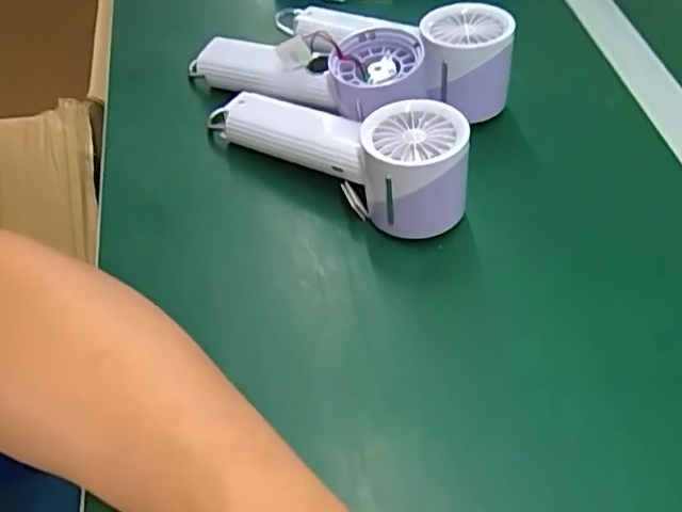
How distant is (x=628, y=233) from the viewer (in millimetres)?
429

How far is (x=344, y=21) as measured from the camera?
18.78 inches

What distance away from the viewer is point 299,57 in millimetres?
430

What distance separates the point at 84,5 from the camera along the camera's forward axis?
0.75 m

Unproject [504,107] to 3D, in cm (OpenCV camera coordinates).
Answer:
(11.8, -10.8, 45.2)

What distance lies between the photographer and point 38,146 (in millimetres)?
479

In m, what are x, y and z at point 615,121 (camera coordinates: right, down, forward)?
(0.206, -0.101, 0.468)

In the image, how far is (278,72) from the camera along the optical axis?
1.440 ft

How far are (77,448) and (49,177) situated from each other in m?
0.27

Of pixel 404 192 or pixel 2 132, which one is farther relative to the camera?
pixel 2 132

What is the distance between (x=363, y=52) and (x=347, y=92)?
0.03m

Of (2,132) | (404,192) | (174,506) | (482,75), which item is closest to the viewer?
(174,506)

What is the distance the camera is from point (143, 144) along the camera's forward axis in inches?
17.99

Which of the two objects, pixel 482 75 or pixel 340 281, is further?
pixel 482 75

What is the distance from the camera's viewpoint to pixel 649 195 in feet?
1.44

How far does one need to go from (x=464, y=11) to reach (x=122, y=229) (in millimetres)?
278

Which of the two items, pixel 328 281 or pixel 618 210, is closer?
pixel 328 281

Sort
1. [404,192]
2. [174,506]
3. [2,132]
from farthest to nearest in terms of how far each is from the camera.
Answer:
[2,132] → [404,192] → [174,506]

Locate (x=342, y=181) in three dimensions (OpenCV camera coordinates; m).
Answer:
(0.001, -0.048, 0.405)

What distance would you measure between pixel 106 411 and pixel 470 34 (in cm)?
32.7

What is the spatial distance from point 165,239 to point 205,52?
0.15 meters

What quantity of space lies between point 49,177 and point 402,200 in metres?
0.28

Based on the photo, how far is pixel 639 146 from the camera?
458 millimetres
